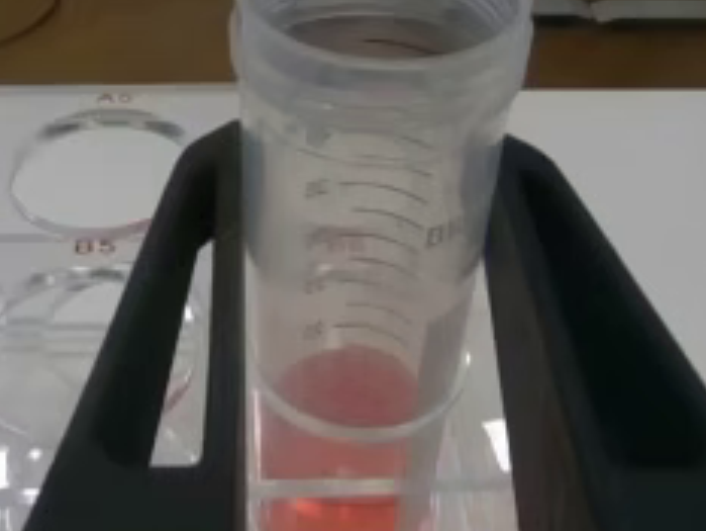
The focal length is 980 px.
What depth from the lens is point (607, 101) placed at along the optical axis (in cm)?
28.8

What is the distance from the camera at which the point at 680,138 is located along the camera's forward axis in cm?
27.8

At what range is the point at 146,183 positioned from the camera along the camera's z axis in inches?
9.85

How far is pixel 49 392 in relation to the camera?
7.65 inches

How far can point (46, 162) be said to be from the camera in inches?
9.96

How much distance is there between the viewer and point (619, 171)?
0.871 ft

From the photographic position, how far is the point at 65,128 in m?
0.259

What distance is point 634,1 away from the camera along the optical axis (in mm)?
1684

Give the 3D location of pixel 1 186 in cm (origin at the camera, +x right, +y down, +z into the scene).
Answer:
(-9.0, -2.0, 24.2)

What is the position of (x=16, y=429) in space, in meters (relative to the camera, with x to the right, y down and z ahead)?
(-0.065, 0.032, 0.187)

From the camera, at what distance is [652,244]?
248mm
